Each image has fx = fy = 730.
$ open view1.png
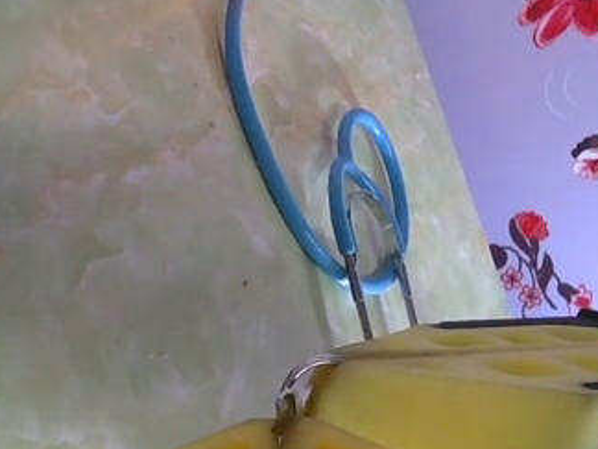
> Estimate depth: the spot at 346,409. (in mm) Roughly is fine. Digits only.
106
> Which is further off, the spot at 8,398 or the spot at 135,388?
spot at 135,388
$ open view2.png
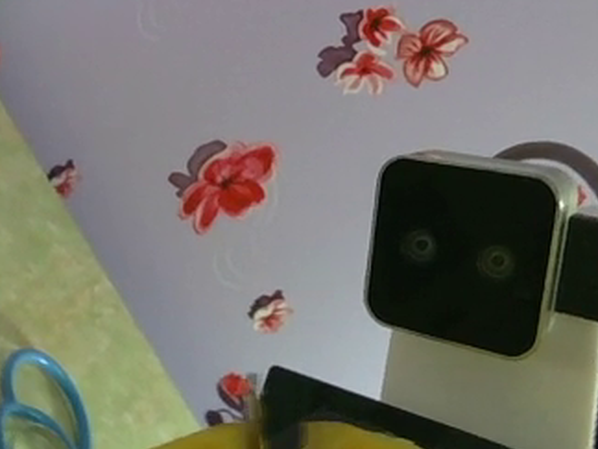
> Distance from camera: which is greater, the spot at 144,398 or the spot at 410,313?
spot at 144,398
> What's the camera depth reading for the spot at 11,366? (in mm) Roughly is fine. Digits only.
475
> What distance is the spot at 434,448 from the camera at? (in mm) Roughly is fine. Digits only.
162
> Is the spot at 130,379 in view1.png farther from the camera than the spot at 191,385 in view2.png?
No.
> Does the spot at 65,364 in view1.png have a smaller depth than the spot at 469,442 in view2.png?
No.
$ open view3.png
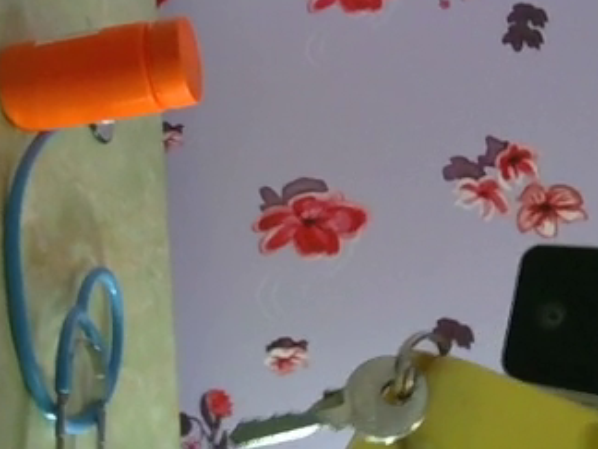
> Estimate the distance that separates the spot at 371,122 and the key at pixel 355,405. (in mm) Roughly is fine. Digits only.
672
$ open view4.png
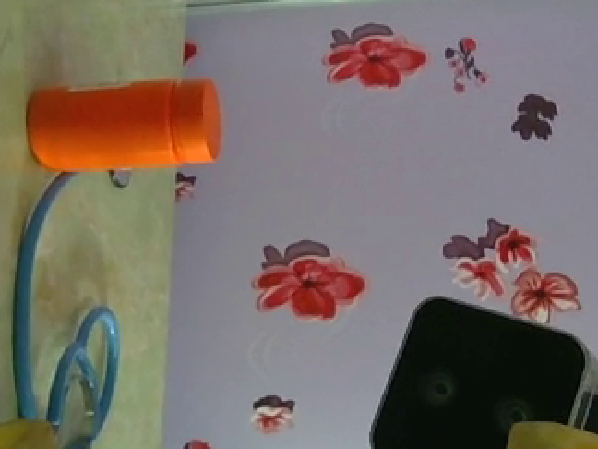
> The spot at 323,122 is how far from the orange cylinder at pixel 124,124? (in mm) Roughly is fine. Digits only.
440
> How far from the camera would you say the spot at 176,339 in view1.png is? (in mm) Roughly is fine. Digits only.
262
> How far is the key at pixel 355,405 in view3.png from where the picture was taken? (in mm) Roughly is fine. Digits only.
123
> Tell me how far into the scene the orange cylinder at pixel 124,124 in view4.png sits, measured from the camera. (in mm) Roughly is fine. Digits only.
418
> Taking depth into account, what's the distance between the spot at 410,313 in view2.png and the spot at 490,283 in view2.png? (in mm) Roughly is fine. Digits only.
20
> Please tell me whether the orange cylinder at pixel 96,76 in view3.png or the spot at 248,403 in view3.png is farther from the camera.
spot at 248,403 in view3.png
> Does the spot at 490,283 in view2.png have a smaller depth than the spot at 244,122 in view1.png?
Yes.
